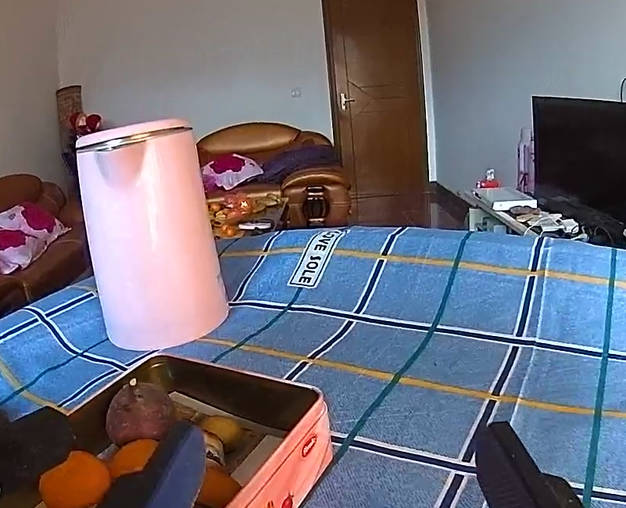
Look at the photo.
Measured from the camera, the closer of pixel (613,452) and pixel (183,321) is pixel (613,452).
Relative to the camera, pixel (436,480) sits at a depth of 248 millimeters.
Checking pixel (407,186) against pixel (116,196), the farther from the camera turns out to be pixel (407,186).
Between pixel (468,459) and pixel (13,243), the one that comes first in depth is pixel (468,459).
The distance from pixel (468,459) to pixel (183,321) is 301 millimeters.
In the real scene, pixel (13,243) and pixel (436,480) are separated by 2693 millimeters, point to point.
